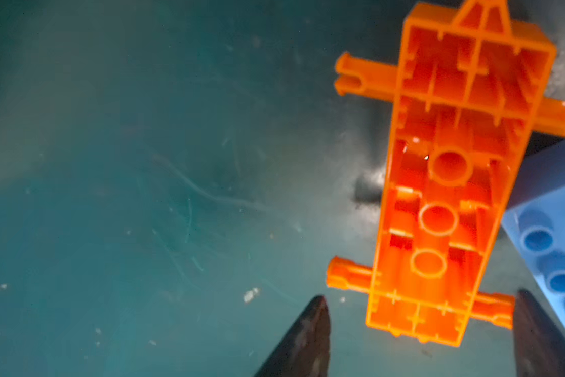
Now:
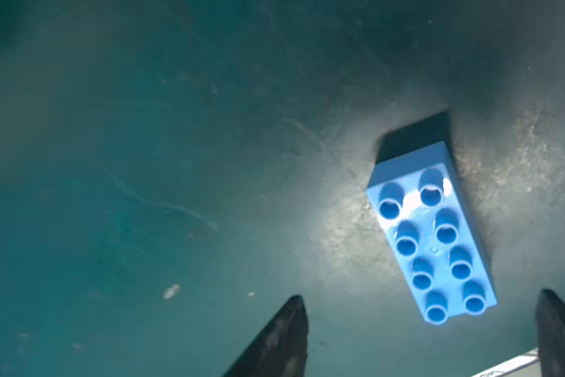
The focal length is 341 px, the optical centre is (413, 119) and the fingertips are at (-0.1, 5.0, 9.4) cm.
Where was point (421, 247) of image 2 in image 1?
out of view
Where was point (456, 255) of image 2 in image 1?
out of view
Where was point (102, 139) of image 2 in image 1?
[157, 124]
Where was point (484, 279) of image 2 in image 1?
out of view
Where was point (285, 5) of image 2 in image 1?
out of view
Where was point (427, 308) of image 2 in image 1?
out of view
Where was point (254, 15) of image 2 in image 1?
out of view
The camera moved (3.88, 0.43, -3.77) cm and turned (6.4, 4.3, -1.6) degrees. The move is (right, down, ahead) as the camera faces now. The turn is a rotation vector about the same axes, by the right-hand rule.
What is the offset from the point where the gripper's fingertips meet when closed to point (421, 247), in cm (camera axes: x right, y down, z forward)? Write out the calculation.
Match in image 1: out of view, so can't triangulate
Depth ≈ 13.4 cm
Right of the camera ≈ 0.3 cm
Down from the camera ≈ 4.7 cm
From the fingertips = (right, down, depth) − fingertips = (0.3, 4.7, 13.4) − (-0.1, 5.0, 9.4) = (0.4, -0.3, 4.0) cm
If I closed now, would that point be between the fingertips? no
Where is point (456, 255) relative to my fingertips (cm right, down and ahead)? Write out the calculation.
Match in image 1: out of view, so can't triangulate
Depth ≈ 13.2 cm
Right of the camera ≈ 1.7 cm
Down from the camera ≈ 4.9 cm
From the fingertips = (right, down, depth) − fingertips = (1.7, 4.9, 13.2) − (-0.1, 5.0, 9.4) = (1.8, -0.1, 3.8) cm
If I closed now, would that point be between the fingertips? no
